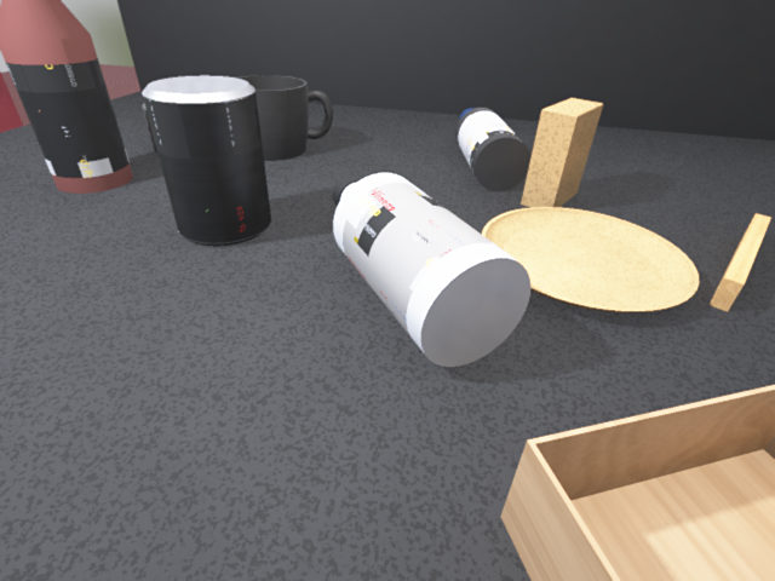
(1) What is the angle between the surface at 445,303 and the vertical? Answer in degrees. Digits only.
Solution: 0
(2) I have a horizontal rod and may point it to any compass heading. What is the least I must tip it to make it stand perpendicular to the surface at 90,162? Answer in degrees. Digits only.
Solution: 0
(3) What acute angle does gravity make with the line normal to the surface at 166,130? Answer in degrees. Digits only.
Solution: 90
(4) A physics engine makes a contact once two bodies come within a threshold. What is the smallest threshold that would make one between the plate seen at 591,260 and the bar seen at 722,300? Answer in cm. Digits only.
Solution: 1.1
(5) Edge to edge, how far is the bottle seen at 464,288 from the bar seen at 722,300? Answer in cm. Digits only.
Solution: 15.2
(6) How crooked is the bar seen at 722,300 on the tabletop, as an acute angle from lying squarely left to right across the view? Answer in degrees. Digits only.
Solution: 48
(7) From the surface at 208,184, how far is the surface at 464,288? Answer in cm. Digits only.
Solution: 20.5
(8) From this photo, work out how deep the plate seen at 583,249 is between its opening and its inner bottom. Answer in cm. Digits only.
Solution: 1.0
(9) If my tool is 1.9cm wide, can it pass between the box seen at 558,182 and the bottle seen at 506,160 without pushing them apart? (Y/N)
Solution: N
